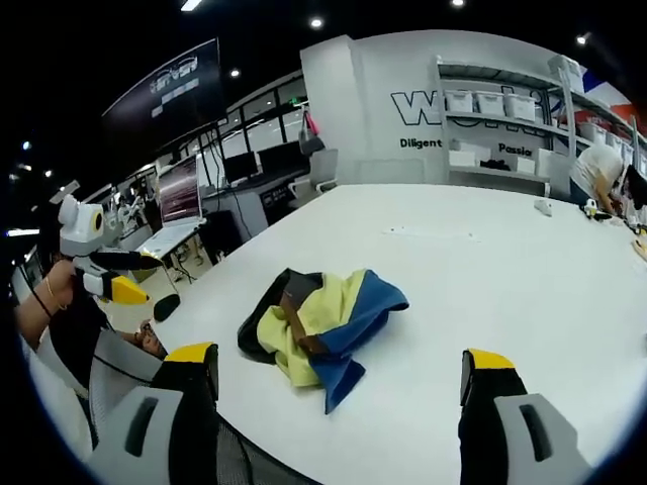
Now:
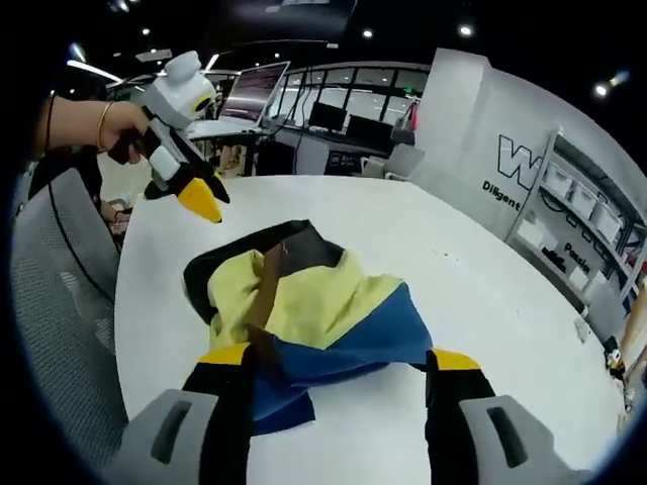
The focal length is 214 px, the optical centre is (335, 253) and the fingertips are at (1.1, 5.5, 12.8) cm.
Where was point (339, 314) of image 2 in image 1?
[340, 308]
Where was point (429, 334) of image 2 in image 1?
[397, 288]
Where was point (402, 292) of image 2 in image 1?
[370, 276]
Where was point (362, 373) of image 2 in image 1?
[377, 330]
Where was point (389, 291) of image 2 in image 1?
[360, 280]
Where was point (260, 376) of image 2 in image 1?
[319, 364]
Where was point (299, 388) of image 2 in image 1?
[346, 357]
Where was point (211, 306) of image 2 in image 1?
[269, 352]
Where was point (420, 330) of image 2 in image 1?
[391, 289]
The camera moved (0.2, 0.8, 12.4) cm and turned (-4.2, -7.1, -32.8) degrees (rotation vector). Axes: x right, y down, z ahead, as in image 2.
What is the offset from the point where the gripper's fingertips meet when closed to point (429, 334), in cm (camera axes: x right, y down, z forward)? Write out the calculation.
In image 1: (397, 288)
Lens distortion: too large to triangulate
Estimated depth ≈ 17.9 cm
Right of the camera ≈ 8.9 cm
Down from the camera ≈ 7.8 cm
Offset = (right, down, depth) - fingertips = (8.9, 7.8, 17.9) - (1.1, 5.5, 12.8) = (7.8, 2.3, 5.1) cm
Is that point where the fingertips would close? no
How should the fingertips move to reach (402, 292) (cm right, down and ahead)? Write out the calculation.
In image 1: (370, 276)
Lens distortion: too large to triangulate
Estimated depth ≈ 21.7 cm
Right of the camera ≈ 7.1 cm
Down from the camera ≈ 4.2 cm
Offset = (right, down, depth) - fingertips = (7.1, 4.2, 21.7) - (1.1, 5.5, 12.8) = (6.0, -1.3, 8.9) cm
Is that point where the fingertips would close? no
